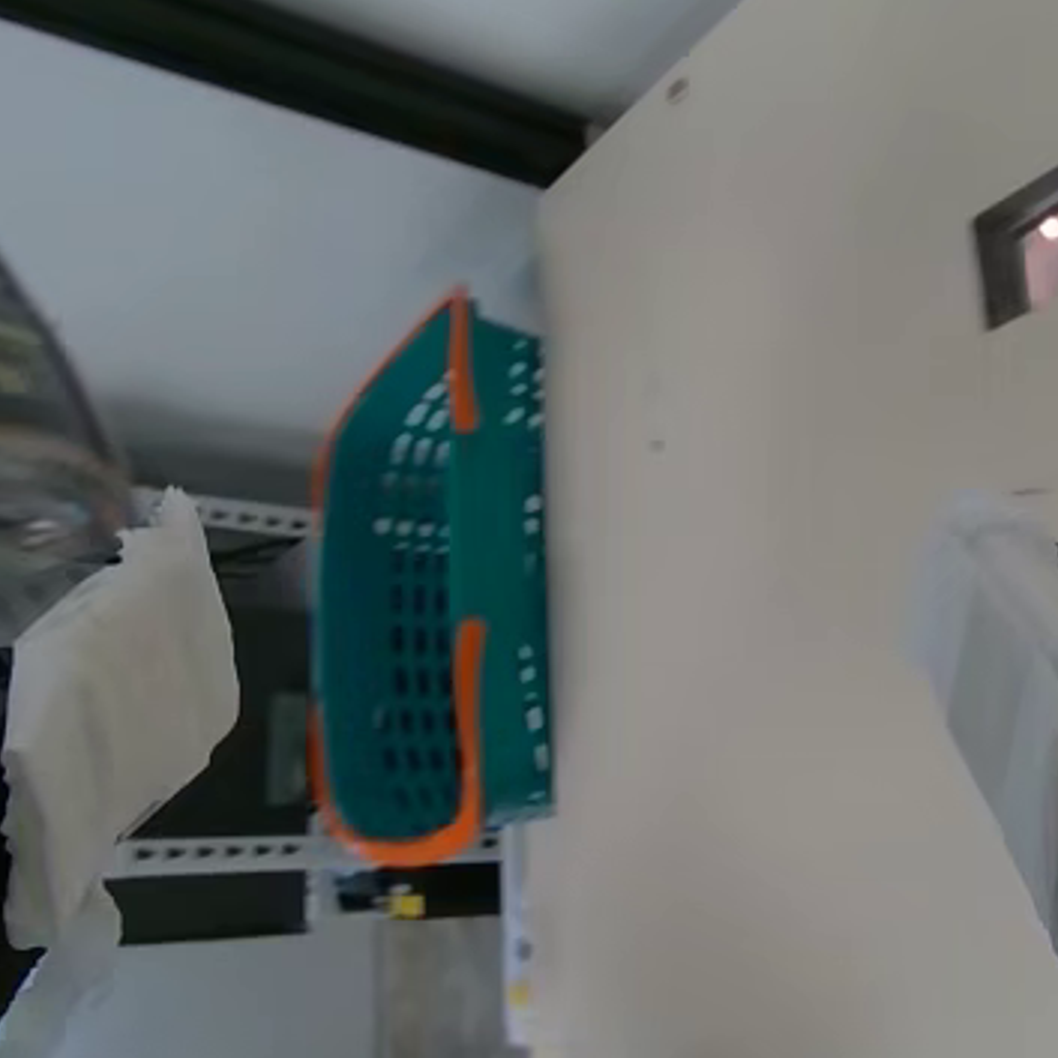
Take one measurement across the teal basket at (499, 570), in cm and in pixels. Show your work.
Actual span ≈ 38.7 cm
Opposite edges: (423, 322), (435, 856)
Span in the image = √((435 − 423)² + (856 − 322)²) = 534 px
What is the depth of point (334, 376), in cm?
120.5
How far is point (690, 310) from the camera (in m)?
0.650
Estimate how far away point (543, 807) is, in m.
0.746
